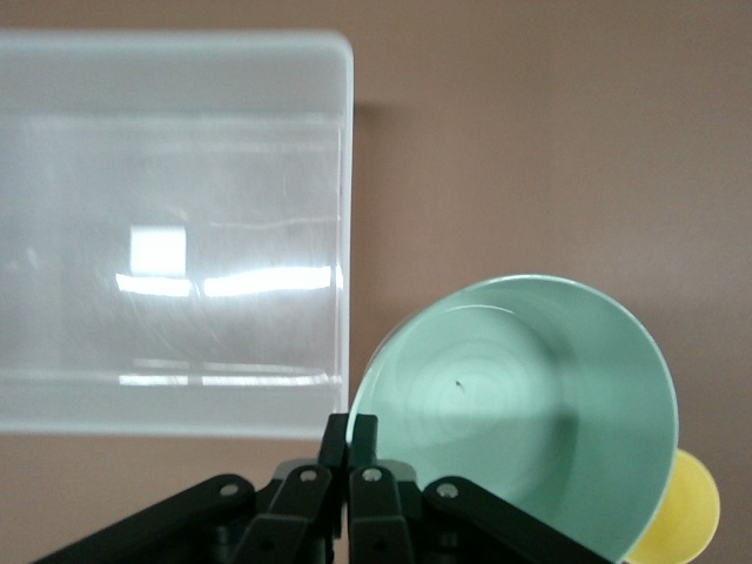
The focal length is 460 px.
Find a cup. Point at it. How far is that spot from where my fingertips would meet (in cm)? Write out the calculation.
Where the fingertips would meet: pixel (351, 459), depth ≈ 16.4 cm
Cup: pixel (523, 387), depth ≈ 20.2 cm
Ahead = object depth - fingertip depth = 20.2 - 16.4 = 3.8 cm
Right of the fingertips ≈ 7.4 cm
Down from the fingertips ≈ -1.8 cm
Total distance = sqrt(ahead^2 + right^2 + down^2) = sqrt(3.8^2 + 7.4^2 + (-1.8)^2) = 8.5 cm
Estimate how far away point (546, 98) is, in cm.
36.7
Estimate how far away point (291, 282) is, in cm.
36.5
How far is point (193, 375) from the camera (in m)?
0.364
